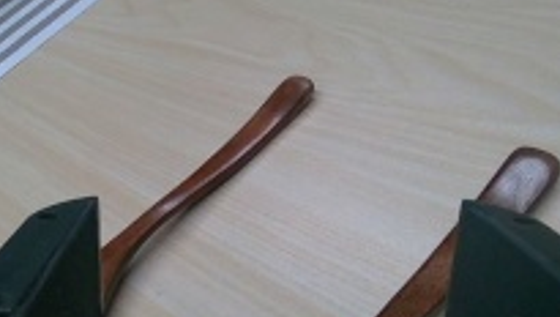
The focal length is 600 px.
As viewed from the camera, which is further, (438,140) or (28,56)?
(28,56)

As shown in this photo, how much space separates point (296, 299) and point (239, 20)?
0.570 feet

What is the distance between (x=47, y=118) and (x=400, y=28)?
6.94 inches

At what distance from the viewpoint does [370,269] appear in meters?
0.189

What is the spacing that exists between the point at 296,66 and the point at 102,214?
10.8 cm

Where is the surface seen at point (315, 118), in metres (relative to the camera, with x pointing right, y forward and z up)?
(0.014, 0.244, 0.016)

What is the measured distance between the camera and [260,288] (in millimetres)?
193

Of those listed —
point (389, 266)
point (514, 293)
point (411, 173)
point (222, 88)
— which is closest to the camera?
point (514, 293)

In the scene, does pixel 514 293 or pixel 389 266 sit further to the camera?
pixel 389 266

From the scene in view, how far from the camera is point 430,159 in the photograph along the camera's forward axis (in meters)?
0.215

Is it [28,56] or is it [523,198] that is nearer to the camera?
[523,198]

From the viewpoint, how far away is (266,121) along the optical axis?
0.798ft

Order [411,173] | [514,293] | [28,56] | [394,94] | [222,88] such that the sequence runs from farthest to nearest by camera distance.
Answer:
[28,56] > [222,88] > [394,94] > [411,173] > [514,293]

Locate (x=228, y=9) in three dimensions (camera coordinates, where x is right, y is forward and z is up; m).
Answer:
(-0.029, 0.324, 0.080)

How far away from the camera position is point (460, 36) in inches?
10.16

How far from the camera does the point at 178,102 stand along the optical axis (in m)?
0.276

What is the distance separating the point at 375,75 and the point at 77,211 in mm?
182

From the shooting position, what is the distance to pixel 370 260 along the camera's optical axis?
0.191m

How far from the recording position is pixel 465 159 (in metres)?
0.211

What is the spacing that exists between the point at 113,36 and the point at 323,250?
204mm

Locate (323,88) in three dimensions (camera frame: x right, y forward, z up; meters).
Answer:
(0.018, 0.257, 0.029)

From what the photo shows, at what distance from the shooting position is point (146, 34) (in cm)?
32.9

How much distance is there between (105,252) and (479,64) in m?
0.161
